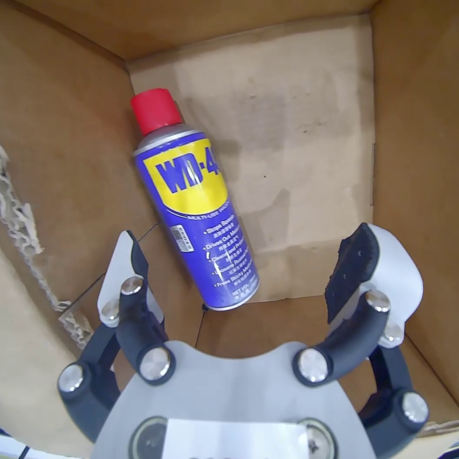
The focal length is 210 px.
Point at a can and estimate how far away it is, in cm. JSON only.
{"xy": [175, 163], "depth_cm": 14.9}
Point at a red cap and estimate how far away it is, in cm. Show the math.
Pixel: (154, 107)
Opposite edges: (136, 117), (174, 102)
Size in the image = sqrt((174 - 136)**2 + (117 - 102)**2) = 41 px
Actual size ~ 3.1 cm
Distance = focal length * actual size / size in the image = 210 * 3.1 / 41 = 15.9 cm
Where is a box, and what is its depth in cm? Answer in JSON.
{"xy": [338, 115], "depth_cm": 18.9}
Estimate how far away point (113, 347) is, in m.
0.08
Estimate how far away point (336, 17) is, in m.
0.16
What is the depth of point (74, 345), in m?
0.10
